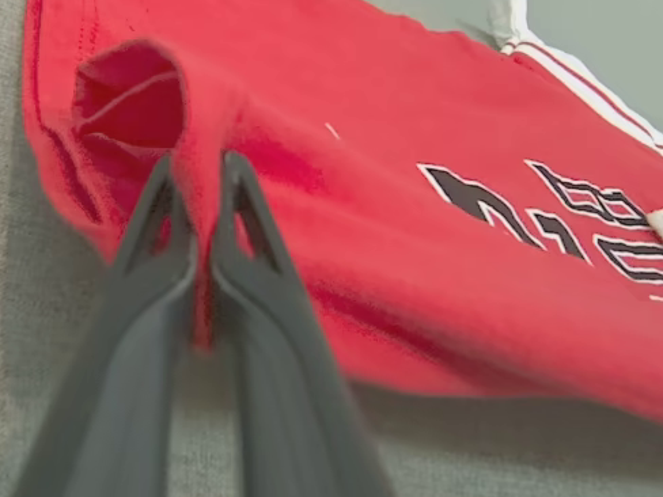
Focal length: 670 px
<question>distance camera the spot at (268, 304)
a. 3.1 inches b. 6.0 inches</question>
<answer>a. 3.1 inches</answer>
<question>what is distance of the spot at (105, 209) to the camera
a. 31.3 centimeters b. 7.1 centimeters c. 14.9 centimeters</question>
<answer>c. 14.9 centimeters</answer>
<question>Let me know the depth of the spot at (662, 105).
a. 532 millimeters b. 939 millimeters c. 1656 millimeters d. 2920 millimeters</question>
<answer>b. 939 millimeters</answer>
